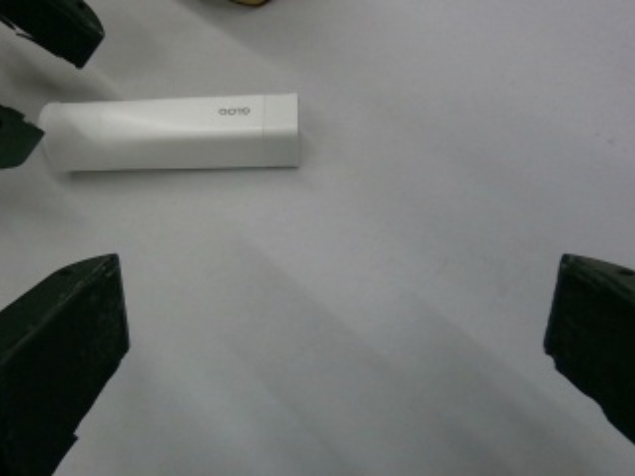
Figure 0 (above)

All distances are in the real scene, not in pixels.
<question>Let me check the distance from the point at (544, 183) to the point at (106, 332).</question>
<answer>144 mm</answer>
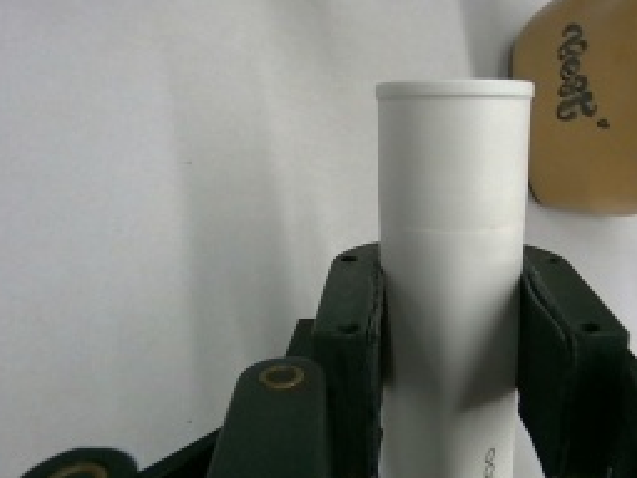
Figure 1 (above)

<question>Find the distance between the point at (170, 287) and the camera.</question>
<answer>133 mm</answer>
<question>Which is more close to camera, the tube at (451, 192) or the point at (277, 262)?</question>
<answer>the tube at (451, 192)</answer>
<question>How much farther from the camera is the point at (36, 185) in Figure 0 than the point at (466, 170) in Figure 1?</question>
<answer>77 mm</answer>
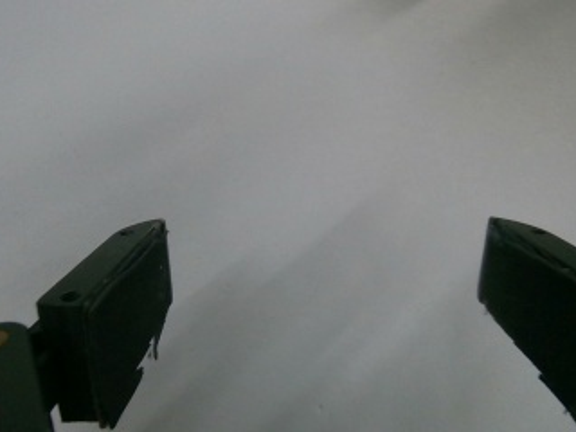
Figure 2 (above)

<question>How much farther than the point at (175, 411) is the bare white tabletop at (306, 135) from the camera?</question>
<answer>46 mm</answer>
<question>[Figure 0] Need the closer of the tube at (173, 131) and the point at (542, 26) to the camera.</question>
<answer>the tube at (173, 131)</answer>
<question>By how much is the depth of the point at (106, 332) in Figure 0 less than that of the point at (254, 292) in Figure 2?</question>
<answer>59 mm</answer>
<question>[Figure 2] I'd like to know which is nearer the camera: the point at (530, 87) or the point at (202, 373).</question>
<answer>the point at (202, 373)</answer>
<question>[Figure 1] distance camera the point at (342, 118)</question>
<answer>163 mm</answer>
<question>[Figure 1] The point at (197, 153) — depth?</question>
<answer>143 mm</answer>
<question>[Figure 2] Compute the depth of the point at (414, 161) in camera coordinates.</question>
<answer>160 mm</answer>
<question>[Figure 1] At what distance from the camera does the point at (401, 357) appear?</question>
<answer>87 mm</answer>
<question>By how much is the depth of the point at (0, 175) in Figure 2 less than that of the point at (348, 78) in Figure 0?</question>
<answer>37 mm</answer>
